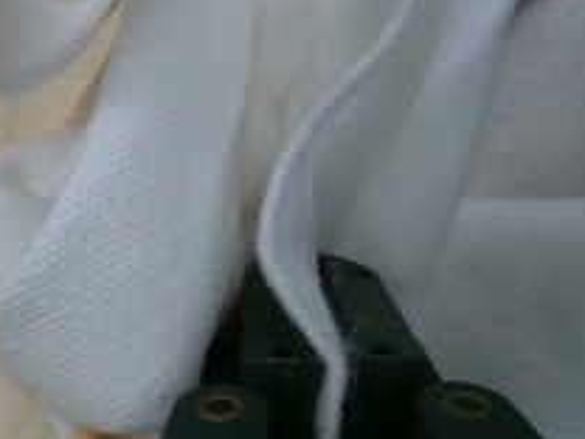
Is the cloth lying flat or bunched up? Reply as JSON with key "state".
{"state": "bunched up"}
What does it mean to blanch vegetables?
Boil briefly, then cool in ice water
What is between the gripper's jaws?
The gripper has an edge of white fabric between its black jaws.
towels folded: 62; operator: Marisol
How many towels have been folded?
62 towels
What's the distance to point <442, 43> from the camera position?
Point <442, 43> sits about 0.105 m away.
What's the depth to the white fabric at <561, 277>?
The camera is 0.109 m from the white fabric at <561, 277>.
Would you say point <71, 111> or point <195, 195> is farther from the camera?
That would be point <71, 111>.
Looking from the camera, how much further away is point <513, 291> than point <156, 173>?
Estimated 0.027 m.
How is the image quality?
Soft, slightly blurry and low-resolution
